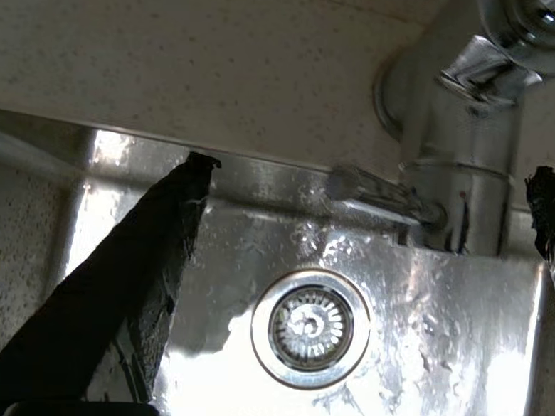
the sink drain at (311, 321) distance from lens (centimetres): 45
depth at the tap at (516, 29) (centimetres): 14
width of the sink drain at (311, 321) (centimetres): 11
